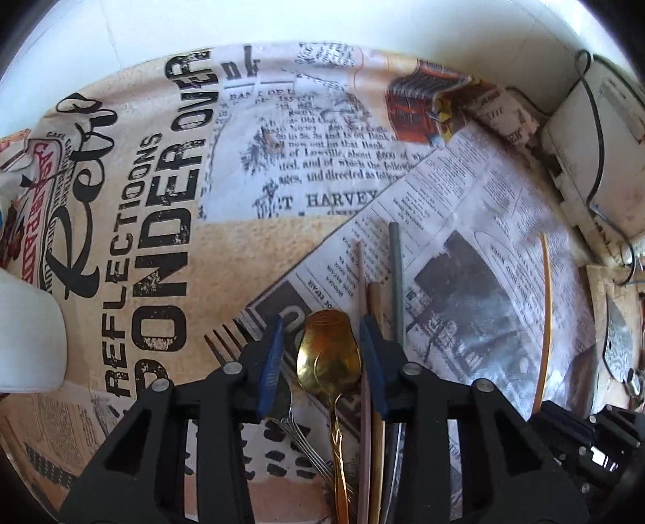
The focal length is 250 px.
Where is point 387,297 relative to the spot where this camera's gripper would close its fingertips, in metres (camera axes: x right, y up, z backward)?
(0.037, 0.013, -0.007)

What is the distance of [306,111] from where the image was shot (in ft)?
0.61

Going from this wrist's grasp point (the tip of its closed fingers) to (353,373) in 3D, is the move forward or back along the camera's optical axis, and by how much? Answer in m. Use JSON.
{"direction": "back", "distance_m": 0.021}

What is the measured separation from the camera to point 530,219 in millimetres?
180

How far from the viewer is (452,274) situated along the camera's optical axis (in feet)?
0.48

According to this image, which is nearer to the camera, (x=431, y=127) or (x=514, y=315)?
(x=514, y=315)

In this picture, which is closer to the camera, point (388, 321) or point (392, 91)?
point (388, 321)

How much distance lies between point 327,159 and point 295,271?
3.35 inches

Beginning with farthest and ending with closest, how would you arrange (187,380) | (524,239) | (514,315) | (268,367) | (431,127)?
(431,127) > (524,239) > (514,315) > (187,380) > (268,367)

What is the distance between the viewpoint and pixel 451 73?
17.0 centimetres

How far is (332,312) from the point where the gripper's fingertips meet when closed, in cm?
1.7

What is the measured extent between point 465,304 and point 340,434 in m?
0.11

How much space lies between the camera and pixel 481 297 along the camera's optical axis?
0.470 feet

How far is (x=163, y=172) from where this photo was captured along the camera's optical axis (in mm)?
152

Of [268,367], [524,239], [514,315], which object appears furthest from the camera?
[524,239]

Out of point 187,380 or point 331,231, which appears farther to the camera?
point 331,231

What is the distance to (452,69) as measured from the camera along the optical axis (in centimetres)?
17.1

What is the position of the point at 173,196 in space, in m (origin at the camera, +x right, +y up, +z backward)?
(-0.104, 0.044, -0.146)

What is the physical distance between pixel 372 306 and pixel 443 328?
48 mm

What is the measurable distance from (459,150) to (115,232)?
0.983 feet

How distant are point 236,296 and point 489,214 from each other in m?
0.20

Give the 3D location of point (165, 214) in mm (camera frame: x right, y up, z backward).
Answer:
(-107, 30, -141)

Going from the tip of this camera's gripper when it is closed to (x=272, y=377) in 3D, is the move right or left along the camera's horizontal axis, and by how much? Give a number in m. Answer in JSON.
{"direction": "left", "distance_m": 0.019}

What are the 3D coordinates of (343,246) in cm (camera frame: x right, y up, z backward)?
(1.2, 0.8, -14.6)

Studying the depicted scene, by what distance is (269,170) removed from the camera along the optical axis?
16.0cm

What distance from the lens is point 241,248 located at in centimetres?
13.9

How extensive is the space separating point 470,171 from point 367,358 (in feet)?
0.62
